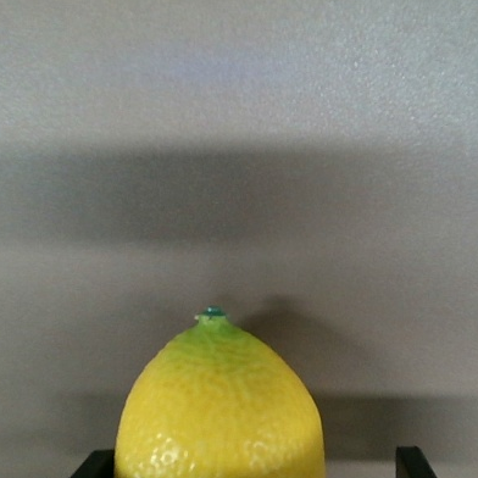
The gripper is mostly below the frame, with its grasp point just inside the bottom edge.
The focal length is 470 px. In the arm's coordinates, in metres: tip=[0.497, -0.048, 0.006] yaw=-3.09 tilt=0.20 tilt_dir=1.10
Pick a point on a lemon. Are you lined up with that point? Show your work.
Lemon: pixel (222, 450)
Going straight down, the gripper lands at: (263, 434)
Offset right in the image ≈ -0.001 m
Offset up in the image ≈ 0.032 m (measured parallel to the ground, though from here the point appears below the landing spot)
Image right, in the arm's axes = (cos(yaw), sin(yaw)) = (cos(-3.09), sin(-3.09)) = (-0.999, -0.052)
Image up, in the arm's axes = (-sin(yaw), cos(yaw)) = (0.052, -0.999)
Move = offset right × image right + offset up × image up = -0.001 × (-0.999, -0.052) + 0.032 × (0.052, -0.999) = (0.003, -0.032) m
Goal = tip + move = (0.497, -0.048) + (0.003, -0.032) = (0.500, -0.080) m
Distance to move = √(0.003² + (-0.032)²) = 0.032 m
Lined up (within 0.02 m)? 0.032 ≥ 0.02, so no
